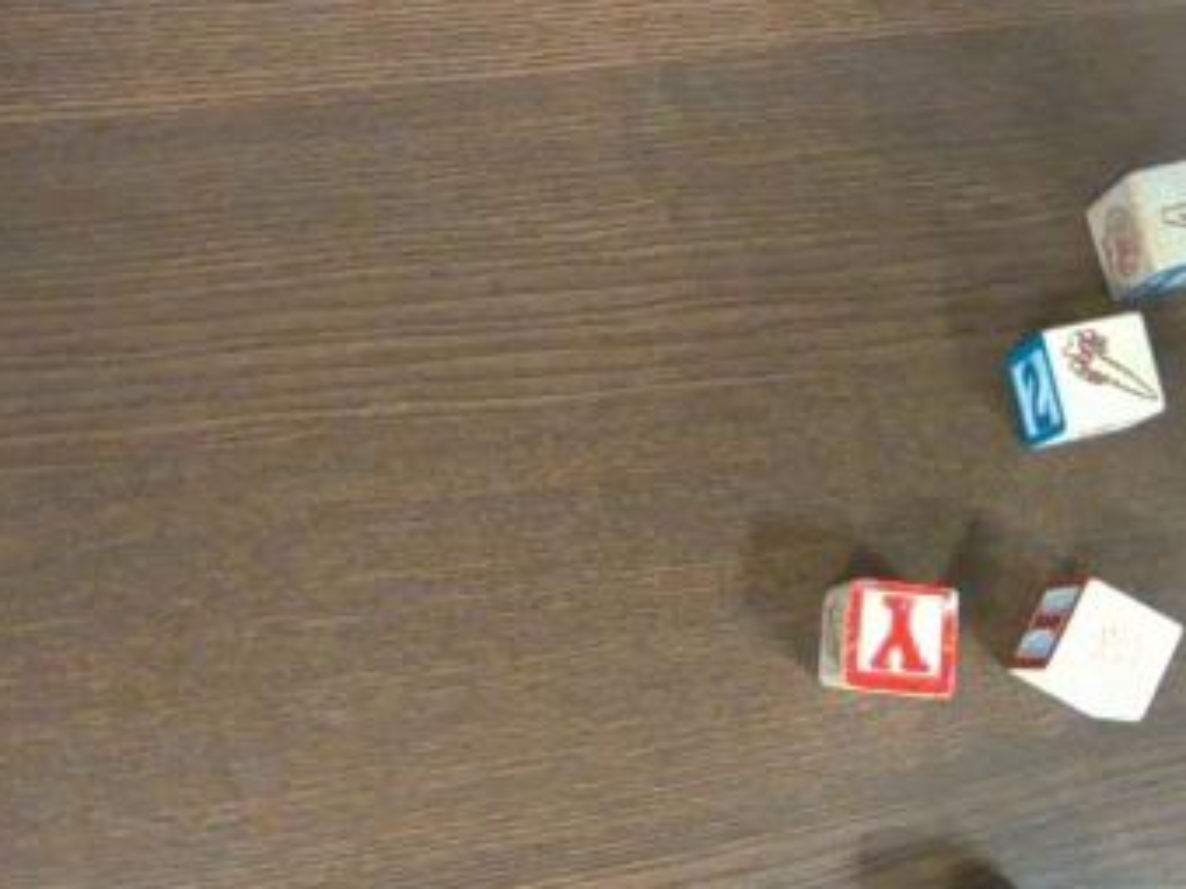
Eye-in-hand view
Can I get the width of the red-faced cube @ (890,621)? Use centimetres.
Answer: 3.6 cm
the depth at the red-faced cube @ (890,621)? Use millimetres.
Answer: 311 mm
